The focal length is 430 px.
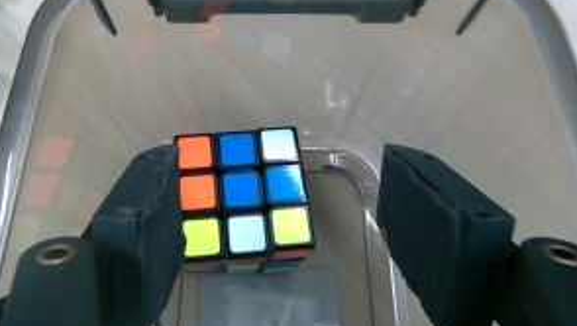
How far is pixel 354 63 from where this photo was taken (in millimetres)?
188

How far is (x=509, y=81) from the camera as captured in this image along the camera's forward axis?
0.147m

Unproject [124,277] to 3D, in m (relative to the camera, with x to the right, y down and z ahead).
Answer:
(-0.027, 0.019, 0.069)

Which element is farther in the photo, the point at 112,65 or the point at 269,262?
the point at 269,262

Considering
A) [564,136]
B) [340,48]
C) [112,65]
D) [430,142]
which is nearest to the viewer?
[564,136]

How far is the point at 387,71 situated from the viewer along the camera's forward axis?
7.40 inches

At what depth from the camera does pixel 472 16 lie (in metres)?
0.150

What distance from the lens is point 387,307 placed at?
0.227 metres

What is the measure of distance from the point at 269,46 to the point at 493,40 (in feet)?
0.270

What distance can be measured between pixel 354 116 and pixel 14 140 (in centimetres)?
16.2

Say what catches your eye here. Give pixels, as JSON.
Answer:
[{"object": "clear bin", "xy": [12, 156]}]

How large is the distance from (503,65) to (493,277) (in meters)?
0.097

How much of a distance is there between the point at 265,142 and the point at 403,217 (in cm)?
10.3

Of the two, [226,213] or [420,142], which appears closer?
[226,213]

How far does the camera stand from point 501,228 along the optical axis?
0.072 m

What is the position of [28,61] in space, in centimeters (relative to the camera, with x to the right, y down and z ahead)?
(-7.7, -3.0, 11.8)

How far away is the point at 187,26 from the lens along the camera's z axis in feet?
0.529

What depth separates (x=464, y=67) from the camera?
6.46 inches
